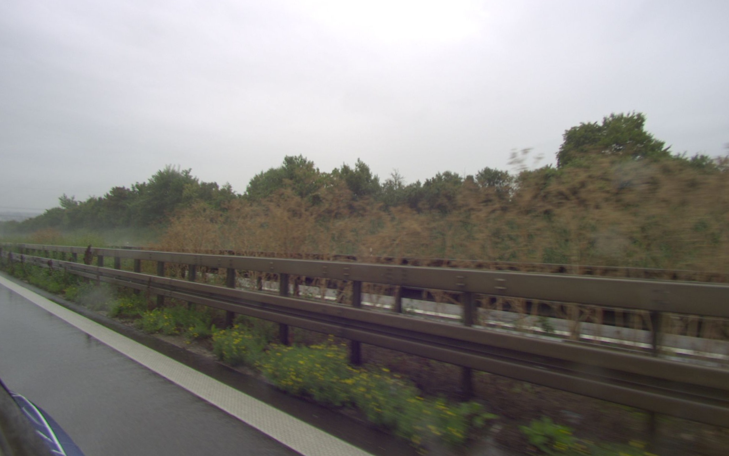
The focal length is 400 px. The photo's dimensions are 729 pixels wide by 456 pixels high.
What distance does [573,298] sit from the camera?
2751 mm

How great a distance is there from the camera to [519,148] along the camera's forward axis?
434 centimetres

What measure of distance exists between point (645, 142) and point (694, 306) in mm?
31502

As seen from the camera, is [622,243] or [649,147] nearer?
[622,243]

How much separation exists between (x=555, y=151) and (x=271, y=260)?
29.5m

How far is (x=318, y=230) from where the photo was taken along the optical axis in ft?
135

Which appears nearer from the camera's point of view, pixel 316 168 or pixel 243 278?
pixel 243 278

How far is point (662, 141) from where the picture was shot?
2799 cm

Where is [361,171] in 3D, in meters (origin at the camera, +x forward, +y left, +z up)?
(45.14, 0.38, 6.26)

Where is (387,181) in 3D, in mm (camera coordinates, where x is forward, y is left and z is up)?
(40541, -2288, 4614)

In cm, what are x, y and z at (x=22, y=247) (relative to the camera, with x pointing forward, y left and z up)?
(1789, 1558, -87)

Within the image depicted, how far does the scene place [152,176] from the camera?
78171 mm

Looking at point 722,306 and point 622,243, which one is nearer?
point 722,306

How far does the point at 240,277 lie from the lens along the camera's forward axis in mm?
9453

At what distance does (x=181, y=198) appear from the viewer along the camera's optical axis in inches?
2752

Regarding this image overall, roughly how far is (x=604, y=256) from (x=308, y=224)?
140 ft

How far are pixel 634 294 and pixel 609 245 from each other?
1.24m

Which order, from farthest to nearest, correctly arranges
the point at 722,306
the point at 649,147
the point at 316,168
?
1. the point at 316,168
2. the point at 649,147
3. the point at 722,306

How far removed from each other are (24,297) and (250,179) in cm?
4841

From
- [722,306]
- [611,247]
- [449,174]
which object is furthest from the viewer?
[449,174]

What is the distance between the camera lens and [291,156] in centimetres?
5081

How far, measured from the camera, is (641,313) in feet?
8.51

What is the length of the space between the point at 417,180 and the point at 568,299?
34.4 meters
